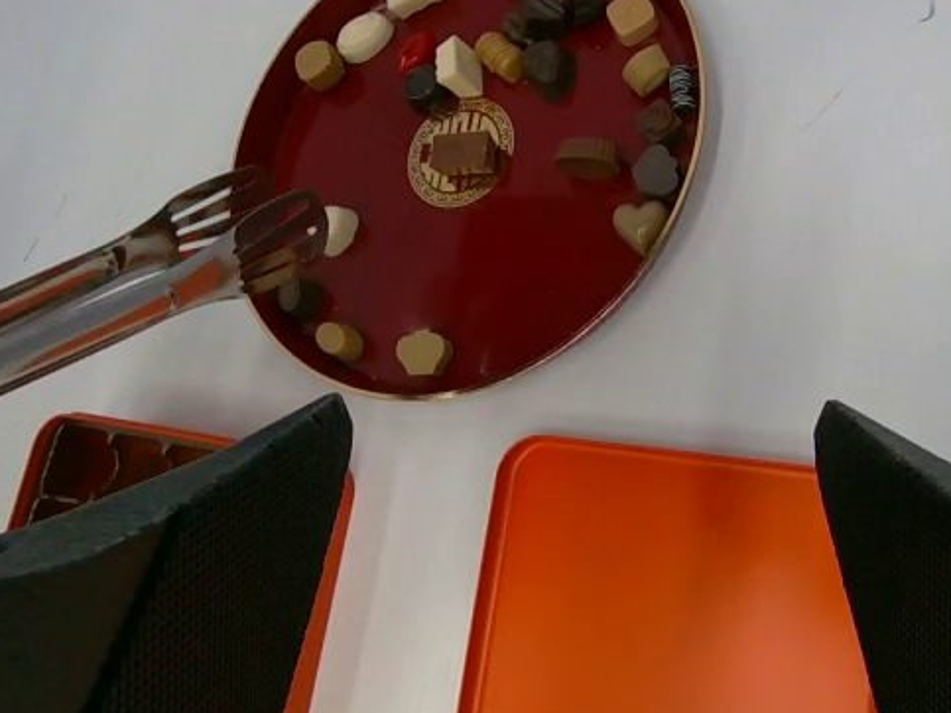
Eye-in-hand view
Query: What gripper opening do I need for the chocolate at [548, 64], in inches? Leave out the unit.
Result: 1.1
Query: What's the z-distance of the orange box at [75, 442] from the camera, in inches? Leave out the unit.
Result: 17.6
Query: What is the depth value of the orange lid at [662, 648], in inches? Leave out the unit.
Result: 13.6
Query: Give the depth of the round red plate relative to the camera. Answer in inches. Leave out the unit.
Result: 16.4
